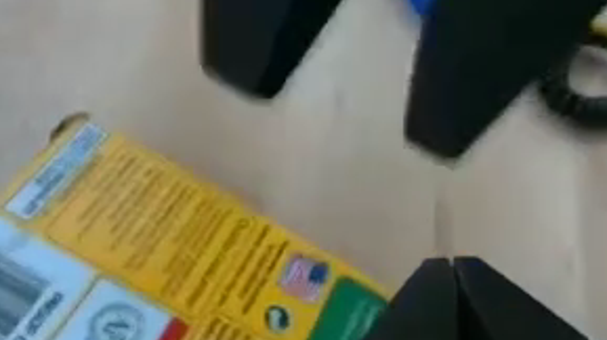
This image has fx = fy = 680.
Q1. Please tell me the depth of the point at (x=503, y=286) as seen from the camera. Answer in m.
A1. 0.091 m

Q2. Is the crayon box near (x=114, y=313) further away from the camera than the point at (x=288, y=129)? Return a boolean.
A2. False

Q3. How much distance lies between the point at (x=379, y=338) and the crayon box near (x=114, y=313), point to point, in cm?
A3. 7.1 cm

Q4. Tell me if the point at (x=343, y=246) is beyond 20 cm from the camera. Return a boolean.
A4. False

